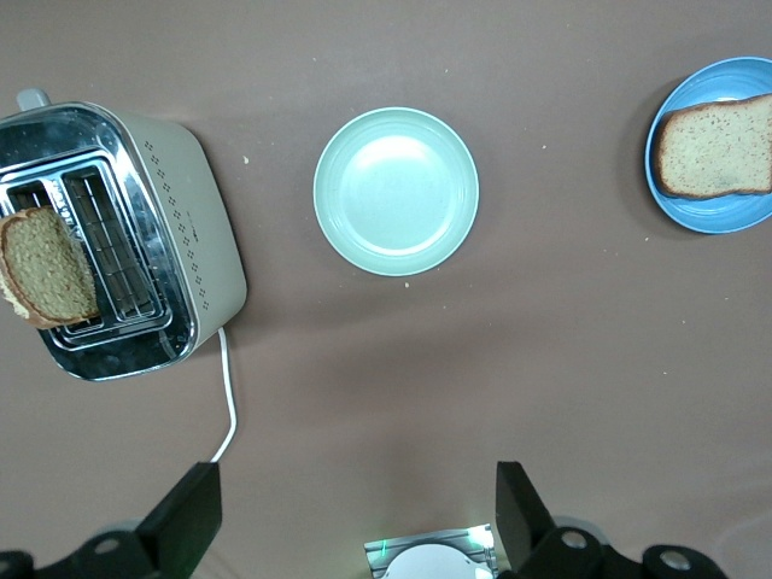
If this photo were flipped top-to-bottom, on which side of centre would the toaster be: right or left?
left
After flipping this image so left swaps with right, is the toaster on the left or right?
right
